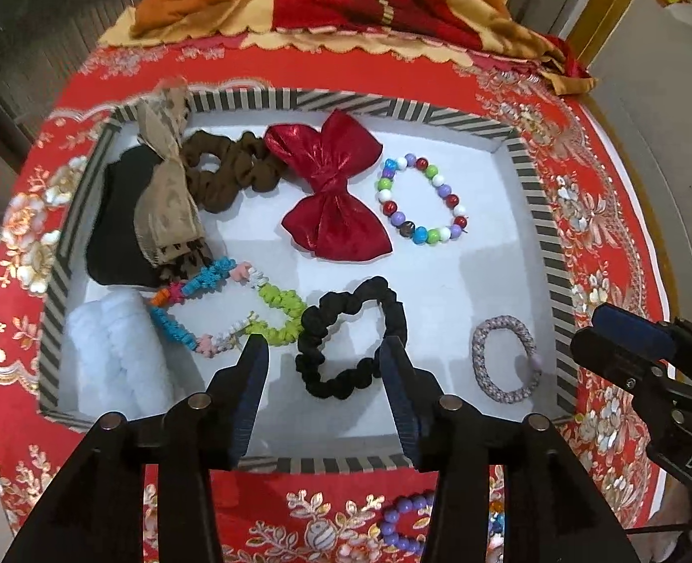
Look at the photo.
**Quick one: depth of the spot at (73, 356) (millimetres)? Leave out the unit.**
137

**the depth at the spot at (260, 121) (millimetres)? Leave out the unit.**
204

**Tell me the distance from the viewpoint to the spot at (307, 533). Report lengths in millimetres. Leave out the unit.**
139

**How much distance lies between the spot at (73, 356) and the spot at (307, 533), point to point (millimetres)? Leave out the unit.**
186

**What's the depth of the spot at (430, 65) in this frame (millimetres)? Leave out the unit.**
278

